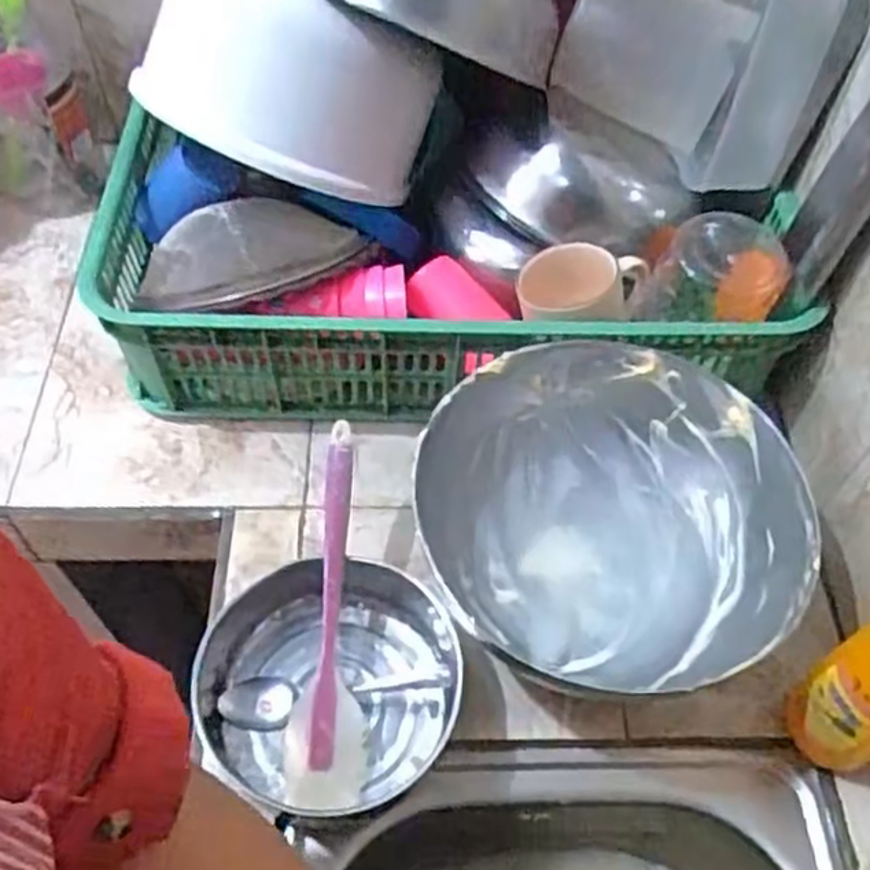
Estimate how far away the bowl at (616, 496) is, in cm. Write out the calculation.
Opposite edges: (414, 518), (818, 518)
Real span ~ 31.2 cm
Span in pixels = 818 - 414 = 404 px
Focal length ~ 850 px
Distance from the camera = focal length * real span / span in pixels = 850 * 31.2 / 404 = 65.6 cm
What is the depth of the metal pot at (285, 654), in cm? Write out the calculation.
Opposite edges: (190, 687), (462, 687)
Real span ~ 20.2 cm
Span in pixels = 462 - 190 = 272 px
Distance from the camera = focal length * real span / span in pixels = 850 * 20.2 / 272 = 63.1 cm
